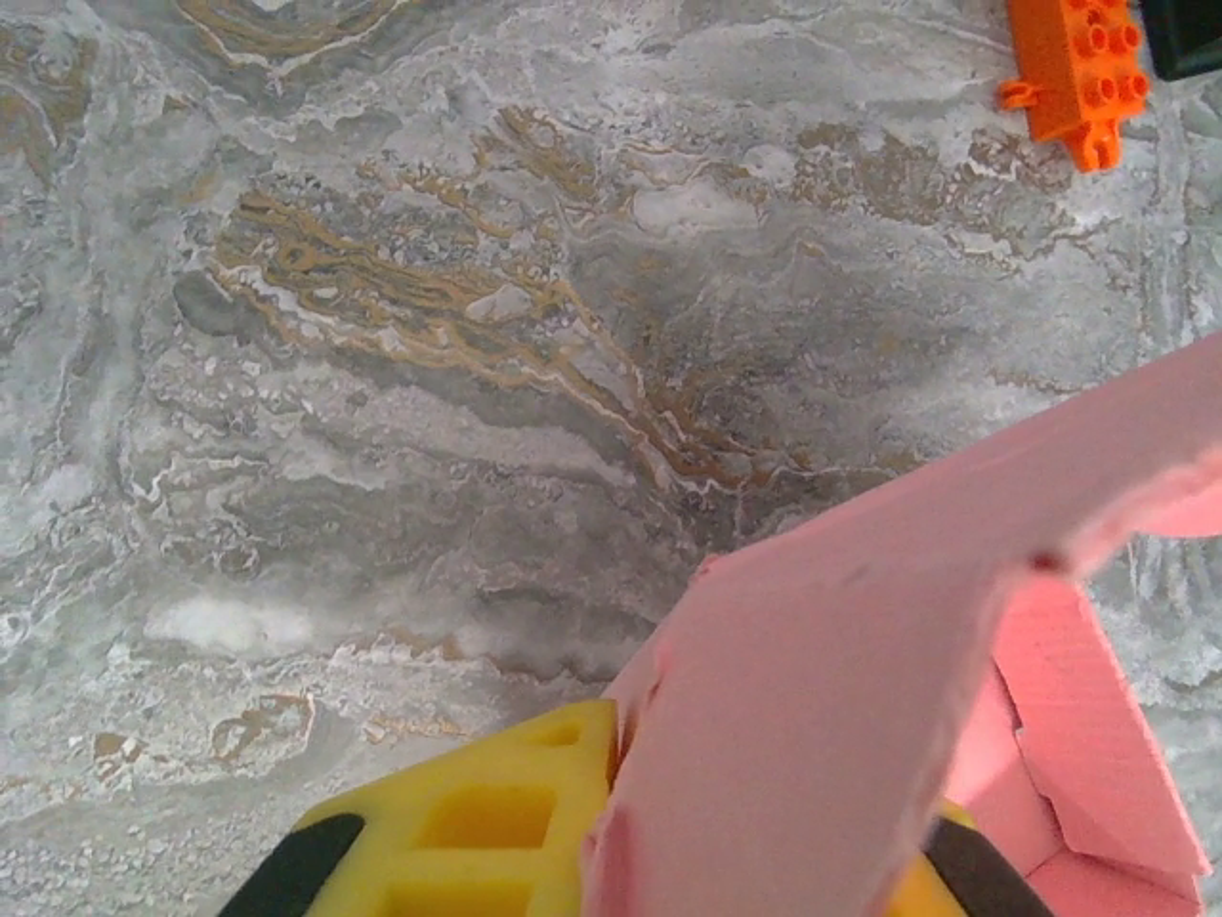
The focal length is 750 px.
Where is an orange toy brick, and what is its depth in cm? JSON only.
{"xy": [1083, 85], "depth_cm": 24.3}
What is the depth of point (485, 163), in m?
0.189
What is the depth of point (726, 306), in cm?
21.5
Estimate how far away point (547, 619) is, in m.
0.194
